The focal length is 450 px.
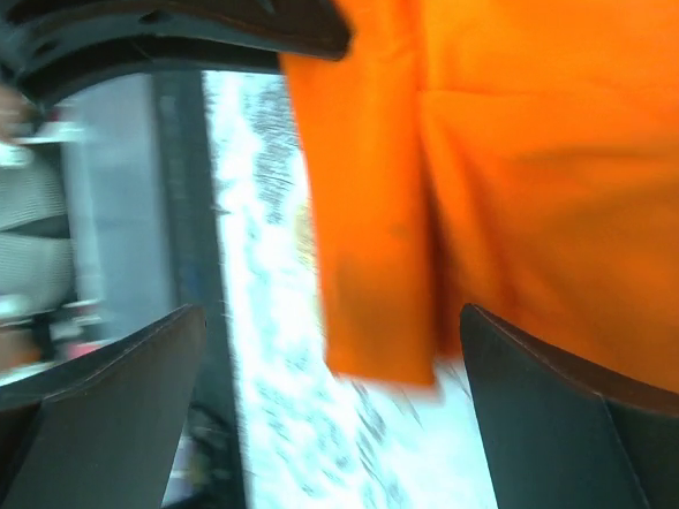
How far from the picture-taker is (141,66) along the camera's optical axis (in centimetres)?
17.8

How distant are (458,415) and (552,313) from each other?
6.5cm

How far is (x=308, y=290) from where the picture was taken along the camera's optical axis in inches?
9.95

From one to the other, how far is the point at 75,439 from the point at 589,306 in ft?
0.430

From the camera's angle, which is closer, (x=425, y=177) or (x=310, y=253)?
(x=425, y=177)

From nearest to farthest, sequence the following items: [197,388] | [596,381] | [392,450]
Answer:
[596,381], [392,450], [197,388]

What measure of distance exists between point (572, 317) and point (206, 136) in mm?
282

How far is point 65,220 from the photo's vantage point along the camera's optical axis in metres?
0.908

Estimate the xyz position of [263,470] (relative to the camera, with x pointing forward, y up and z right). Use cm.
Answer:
(32.0, -15.4, -5.4)

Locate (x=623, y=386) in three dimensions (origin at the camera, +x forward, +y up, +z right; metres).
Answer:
(0.081, -0.024, 0.051)

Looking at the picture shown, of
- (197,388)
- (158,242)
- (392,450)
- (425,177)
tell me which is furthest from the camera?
(158,242)

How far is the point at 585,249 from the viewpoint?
12.9 centimetres

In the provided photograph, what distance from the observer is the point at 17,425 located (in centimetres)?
6.2

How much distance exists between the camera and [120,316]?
0.601 metres

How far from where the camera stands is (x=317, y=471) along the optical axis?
0.871 feet

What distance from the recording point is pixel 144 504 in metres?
0.102

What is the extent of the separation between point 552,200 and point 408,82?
67 millimetres

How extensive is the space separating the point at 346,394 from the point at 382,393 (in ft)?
0.093

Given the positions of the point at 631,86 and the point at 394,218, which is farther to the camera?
the point at 394,218

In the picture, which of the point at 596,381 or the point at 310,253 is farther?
the point at 310,253

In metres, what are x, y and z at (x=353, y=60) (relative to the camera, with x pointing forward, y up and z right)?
(0.176, 0.075, 0.005)

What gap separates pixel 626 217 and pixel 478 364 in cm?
5.6

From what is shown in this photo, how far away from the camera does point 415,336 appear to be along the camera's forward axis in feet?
0.520
